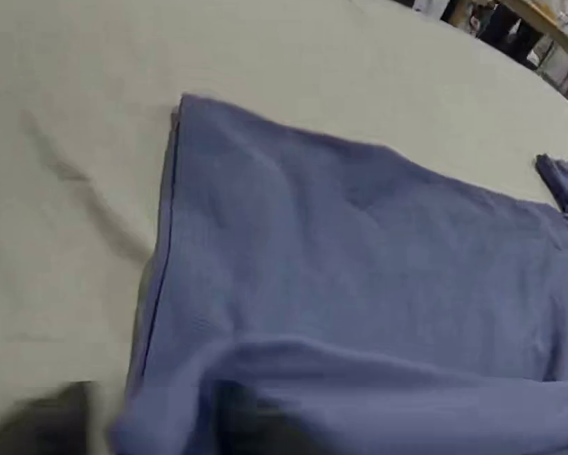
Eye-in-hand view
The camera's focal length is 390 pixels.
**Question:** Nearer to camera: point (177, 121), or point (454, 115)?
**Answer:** point (177, 121)

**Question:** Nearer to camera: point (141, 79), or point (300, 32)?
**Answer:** point (141, 79)

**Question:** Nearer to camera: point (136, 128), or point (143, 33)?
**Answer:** point (136, 128)

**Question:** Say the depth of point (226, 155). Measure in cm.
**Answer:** about 21.6 cm

